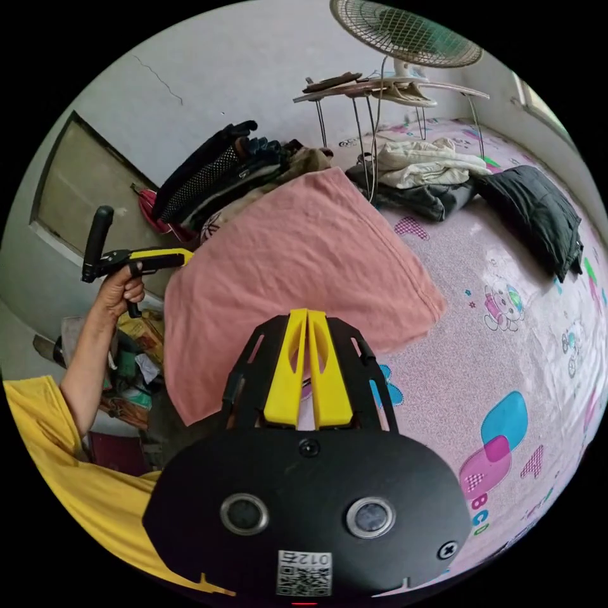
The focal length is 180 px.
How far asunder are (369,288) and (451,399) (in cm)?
31.1

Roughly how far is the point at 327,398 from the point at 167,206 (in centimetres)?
83.2

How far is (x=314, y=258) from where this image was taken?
0.24 metres

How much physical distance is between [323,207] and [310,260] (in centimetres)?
10.8

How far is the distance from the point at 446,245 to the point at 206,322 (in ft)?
2.02

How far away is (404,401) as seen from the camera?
299 mm

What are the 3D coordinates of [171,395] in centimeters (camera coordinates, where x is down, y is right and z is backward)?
(15.3, -23.7, -24.2)

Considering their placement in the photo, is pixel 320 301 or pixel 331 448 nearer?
pixel 331 448

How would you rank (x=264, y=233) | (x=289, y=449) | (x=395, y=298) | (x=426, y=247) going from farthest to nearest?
(x=426, y=247) > (x=264, y=233) > (x=395, y=298) > (x=289, y=449)

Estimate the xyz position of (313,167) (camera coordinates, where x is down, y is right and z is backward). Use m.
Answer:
(-0.514, 0.035, -0.517)

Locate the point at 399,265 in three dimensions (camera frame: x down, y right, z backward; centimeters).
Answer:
(-6.0, 12.7, -21.3)

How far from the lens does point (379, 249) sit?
0.733 feet

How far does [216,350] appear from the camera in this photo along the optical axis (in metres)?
0.24

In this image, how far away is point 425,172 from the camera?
386mm

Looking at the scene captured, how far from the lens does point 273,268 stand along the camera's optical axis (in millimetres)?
252

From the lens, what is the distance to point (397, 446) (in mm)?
42

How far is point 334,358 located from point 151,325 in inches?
62.39

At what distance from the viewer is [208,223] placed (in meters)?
0.60

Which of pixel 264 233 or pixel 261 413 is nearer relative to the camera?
pixel 261 413

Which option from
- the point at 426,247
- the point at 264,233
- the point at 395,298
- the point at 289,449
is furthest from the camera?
the point at 426,247

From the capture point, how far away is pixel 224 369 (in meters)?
0.23

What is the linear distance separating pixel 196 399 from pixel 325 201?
39.1cm

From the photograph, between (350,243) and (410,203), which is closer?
(350,243)
